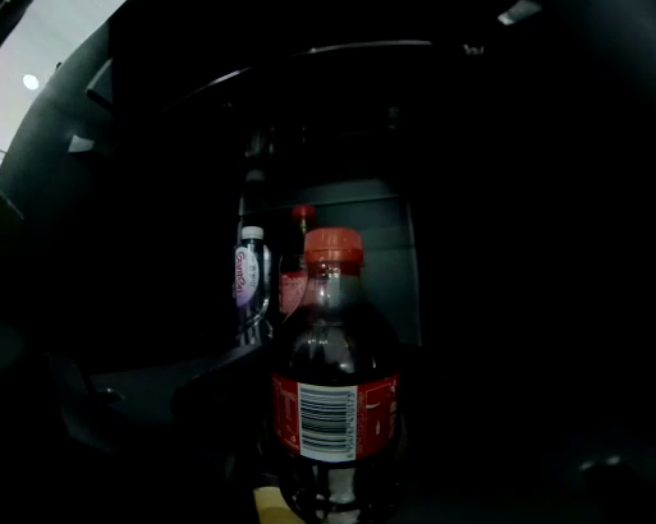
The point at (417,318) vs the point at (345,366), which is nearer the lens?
The point at (345,366).
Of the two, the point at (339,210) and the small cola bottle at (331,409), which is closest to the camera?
The small cola bottle at (331,409).
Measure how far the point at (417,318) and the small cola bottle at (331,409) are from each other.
9.3 inches.
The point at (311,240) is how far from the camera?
3.4 inches.
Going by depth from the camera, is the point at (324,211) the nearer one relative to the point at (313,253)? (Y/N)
N.
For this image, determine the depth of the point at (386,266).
10.7 inches.
